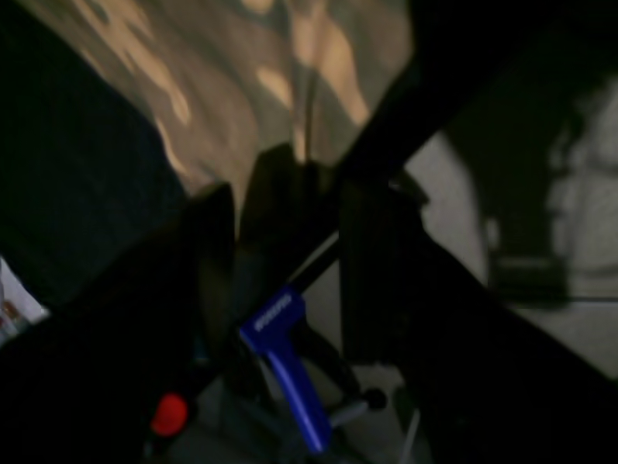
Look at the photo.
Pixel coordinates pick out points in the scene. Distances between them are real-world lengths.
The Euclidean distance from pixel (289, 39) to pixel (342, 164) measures 3.8 centimeters.
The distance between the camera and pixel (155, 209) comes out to 19.3 centimeters.
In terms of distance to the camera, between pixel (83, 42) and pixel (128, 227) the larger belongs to pixel (128, 227).
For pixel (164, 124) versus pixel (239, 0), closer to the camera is pixel (239, 0).
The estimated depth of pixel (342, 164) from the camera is 13.0 centimeters.
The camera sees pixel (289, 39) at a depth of 11.8 centimeters.
